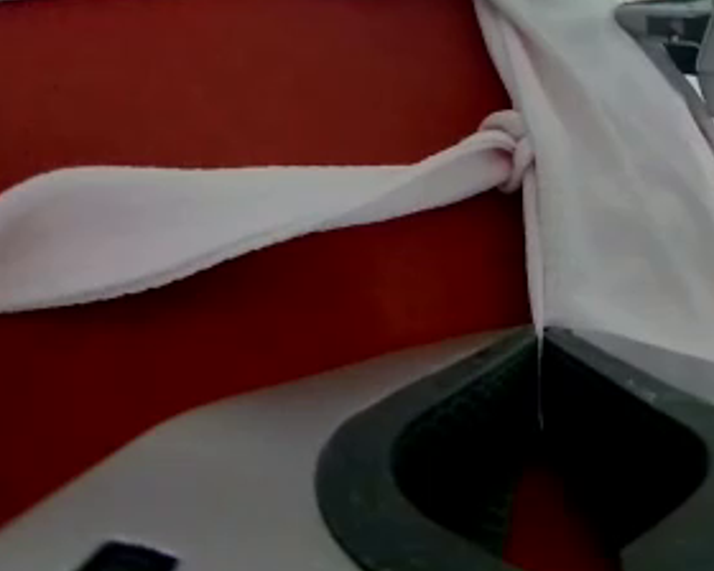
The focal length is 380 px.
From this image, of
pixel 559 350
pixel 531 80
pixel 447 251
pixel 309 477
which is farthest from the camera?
pixel 531 80

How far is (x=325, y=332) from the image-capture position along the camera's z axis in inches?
3.97

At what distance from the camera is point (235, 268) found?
0.321 ft

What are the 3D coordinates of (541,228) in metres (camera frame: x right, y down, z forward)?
(0.061, -0.017, 0.122)

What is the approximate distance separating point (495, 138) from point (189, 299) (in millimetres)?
106

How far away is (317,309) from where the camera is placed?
0.102m

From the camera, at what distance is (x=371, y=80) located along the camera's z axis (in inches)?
4.92

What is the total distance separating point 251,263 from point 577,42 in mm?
200

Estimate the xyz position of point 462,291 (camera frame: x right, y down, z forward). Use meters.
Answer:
(0.030, 0.003, 0.115)

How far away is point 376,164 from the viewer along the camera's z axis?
11.8cm

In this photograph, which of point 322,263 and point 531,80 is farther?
point 531,80

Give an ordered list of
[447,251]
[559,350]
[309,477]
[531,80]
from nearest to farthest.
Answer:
[309,477]
[559,350]
[447,251]
[531,80]

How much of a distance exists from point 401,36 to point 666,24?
9.93 inches

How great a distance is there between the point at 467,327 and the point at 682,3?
318 millimetres

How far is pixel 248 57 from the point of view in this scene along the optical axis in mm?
111

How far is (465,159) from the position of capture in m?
0.127

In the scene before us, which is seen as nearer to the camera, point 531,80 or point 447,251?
point 447,251

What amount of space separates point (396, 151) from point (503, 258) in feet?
0.173

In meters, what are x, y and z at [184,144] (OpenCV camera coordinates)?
(-0.046, -0.032, 0.100)

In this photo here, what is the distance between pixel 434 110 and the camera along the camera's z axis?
0.429 ft

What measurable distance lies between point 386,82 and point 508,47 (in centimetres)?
7.0

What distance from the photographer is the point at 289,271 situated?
0.334ft

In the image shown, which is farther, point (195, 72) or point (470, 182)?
point (470, 182)
